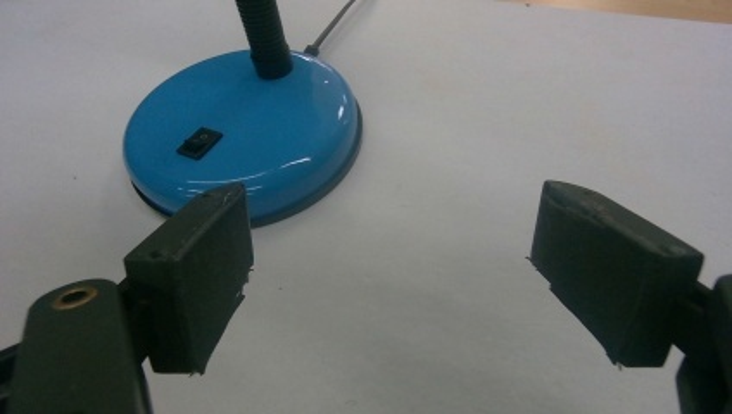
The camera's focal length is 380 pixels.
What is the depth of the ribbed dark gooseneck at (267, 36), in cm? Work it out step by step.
True size ≈ 2.0 cm
Edges: (249, 41), (282, 32)
Apparent size = √((282 − 249)² + (41 − 32)²) = 34 px
Depth = focal length × true size / apparent size = 380 × 2.0 / 34 = 22.4 cm
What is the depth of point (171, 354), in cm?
7.0
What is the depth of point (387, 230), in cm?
19.2
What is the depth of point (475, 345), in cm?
15.5
